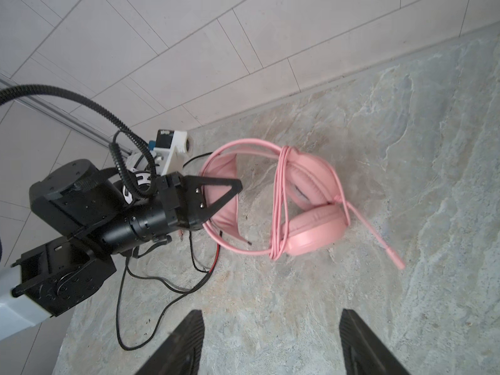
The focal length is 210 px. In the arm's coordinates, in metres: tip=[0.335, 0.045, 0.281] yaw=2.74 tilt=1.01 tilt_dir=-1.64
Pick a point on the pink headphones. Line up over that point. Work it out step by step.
Pink headphones: at (307, 180)
Going straight down, the gripper lands at: (351, 316)
Gap right in the image ≈ -0.018 m
Gap up in the image ≈ 0.162 m
Image right, in the arm's axes = (cos(yaw), sin(yaw)) = (cos(2.74), sin(2.74)) = (-0.920, 0.391)
Image up, in the arm's axes = (-sin(yaw), cos(yaw)) = (-0.391, -0.920)
Move = gap right · image right + gap up · image up = -0.018 · (-0.920, 0.391) + 0.162 · (-0.391, -0.920) = (-0.047, -0.156) m
Goal = tip + move = (0.335, 0.045) + (-0.047, -0.156) = (0.288, -0.111) m
Length of the move = √((-0.047)² + (-0.156)²) = 0.163 m
Lined up already (within 0.02 m)? 0.163 ≥ 0.02, so no
